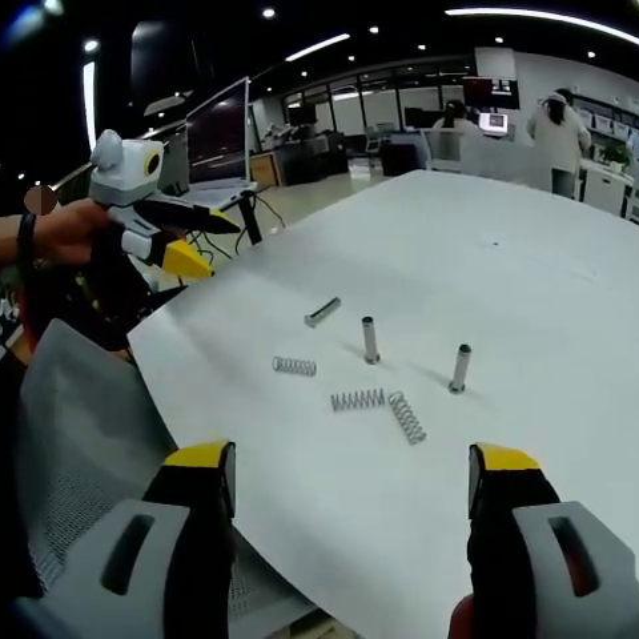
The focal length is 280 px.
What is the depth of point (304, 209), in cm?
329.8
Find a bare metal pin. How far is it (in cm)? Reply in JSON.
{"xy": [458, 385], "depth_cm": 25.7}
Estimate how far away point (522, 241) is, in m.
0.479
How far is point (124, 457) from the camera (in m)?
0.245
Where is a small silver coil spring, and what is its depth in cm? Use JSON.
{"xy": [372, 398], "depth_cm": 27.5}
